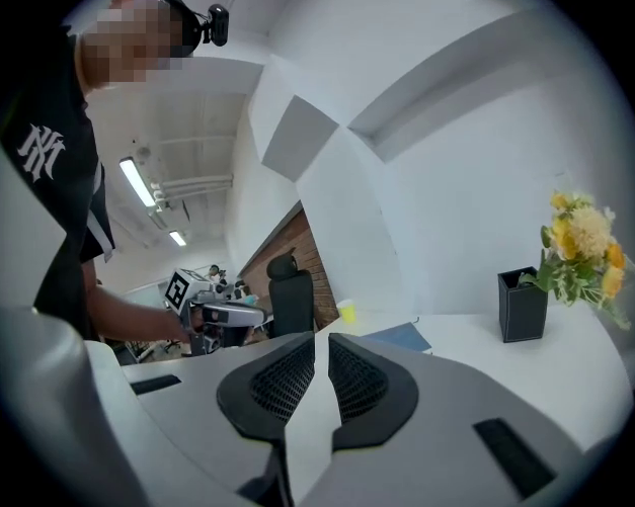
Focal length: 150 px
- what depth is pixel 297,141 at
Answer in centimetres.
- Approximately 57 cm.
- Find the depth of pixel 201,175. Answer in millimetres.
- Approximately 2075 mm.
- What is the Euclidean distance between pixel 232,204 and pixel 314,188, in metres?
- Approximately 2.41 m.
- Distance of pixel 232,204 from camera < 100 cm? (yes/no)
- No.
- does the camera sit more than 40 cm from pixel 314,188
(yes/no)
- Yes.
